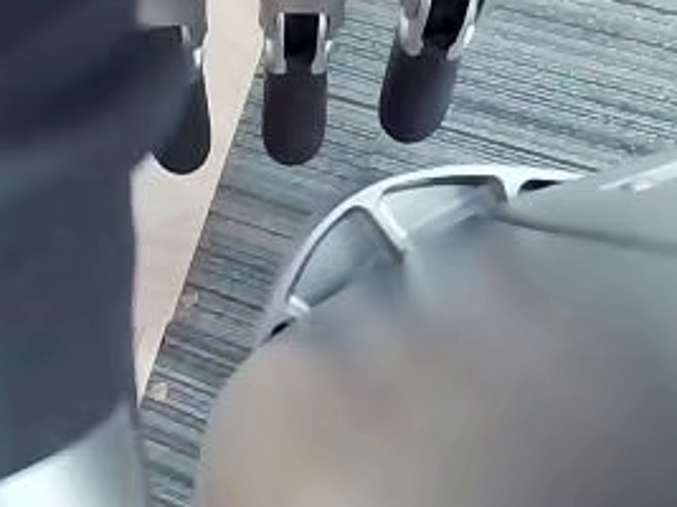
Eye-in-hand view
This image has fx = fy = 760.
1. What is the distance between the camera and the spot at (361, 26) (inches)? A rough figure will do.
25 inches
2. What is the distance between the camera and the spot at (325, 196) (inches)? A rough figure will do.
25 inches
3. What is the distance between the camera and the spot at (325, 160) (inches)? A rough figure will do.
25 inches
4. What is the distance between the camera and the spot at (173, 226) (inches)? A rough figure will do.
24 inches
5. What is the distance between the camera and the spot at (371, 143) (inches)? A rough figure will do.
25 inches
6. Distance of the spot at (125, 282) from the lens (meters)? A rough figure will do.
0.06 meters
